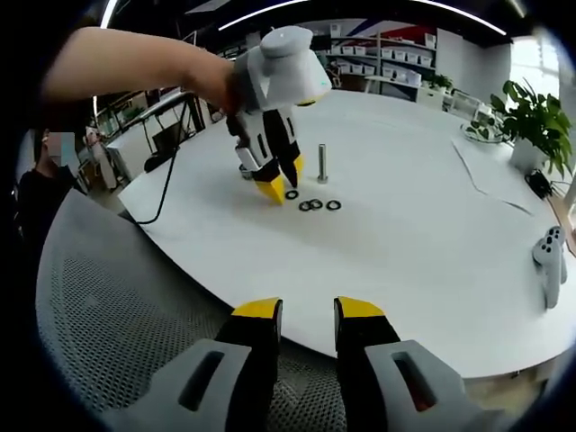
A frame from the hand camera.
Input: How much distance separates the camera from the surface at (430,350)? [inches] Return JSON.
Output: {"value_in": 4.1}
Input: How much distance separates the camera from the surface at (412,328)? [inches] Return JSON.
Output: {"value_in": 4.9}
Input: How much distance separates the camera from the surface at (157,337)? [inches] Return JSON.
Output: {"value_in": 5.0}
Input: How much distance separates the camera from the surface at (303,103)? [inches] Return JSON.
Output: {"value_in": 5.8}
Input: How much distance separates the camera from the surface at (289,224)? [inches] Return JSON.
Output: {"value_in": 9.0}
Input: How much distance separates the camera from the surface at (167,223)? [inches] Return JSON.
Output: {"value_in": 10.0}
